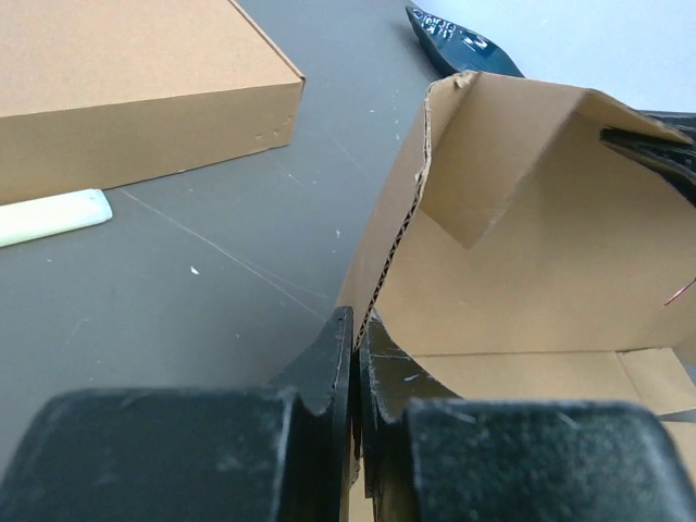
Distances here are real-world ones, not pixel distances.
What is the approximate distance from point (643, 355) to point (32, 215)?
18.05 inches

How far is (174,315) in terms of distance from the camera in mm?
248

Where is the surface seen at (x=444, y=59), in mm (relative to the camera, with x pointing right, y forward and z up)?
(115, 536, 257)

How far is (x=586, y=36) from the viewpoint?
0.62 m

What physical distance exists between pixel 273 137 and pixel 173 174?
0.09m

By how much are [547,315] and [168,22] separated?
343mm

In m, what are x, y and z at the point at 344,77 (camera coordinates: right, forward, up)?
(-0.011, 0.476, 0.207)

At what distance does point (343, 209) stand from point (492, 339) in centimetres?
15.4

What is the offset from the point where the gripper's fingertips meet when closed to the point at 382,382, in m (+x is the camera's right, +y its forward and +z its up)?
(0.005, -0.067, -0.004)

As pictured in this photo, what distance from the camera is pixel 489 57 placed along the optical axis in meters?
0.60

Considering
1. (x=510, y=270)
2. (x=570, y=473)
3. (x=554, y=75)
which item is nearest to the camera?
(x=570, y=473)

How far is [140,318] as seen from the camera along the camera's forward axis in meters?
0.24

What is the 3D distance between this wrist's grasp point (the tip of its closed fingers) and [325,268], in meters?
0.16

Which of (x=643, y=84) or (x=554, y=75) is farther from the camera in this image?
(x=554, y=75)

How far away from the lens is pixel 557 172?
0.20 metres

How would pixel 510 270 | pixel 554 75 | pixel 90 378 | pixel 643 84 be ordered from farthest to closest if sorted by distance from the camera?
pixel 554 75 → pixel 643 84 → pixel 510 270 → pixel 90 378

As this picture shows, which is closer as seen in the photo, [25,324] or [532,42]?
[25,324]

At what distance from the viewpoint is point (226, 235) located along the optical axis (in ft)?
0.96

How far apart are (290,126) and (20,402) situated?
263 mm

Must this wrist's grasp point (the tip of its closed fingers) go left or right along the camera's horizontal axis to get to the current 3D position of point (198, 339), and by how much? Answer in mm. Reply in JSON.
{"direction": "left", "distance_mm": 91}

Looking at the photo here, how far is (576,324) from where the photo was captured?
0.31 meters

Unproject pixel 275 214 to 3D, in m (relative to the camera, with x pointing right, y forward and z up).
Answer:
(-0.059, 0.321, 0.035)

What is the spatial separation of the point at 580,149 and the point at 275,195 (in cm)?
21.6

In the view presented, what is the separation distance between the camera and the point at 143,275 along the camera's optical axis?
25.5 cm

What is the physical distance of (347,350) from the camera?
102 mm

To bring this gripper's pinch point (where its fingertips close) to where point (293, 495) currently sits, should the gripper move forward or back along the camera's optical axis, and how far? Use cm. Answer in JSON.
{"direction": "back", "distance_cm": 10.9}

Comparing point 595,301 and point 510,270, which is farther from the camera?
point 595,301
